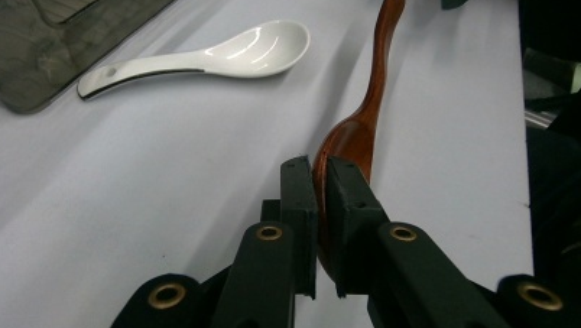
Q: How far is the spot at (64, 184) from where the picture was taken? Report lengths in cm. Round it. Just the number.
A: 15
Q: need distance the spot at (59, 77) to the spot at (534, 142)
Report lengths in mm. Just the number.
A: 391
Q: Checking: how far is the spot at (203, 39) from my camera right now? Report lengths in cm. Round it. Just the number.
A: 21
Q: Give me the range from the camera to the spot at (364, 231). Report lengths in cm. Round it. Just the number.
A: 8
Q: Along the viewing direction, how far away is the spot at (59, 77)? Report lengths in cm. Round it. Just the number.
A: 17
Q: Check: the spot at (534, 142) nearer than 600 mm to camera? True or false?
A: True.
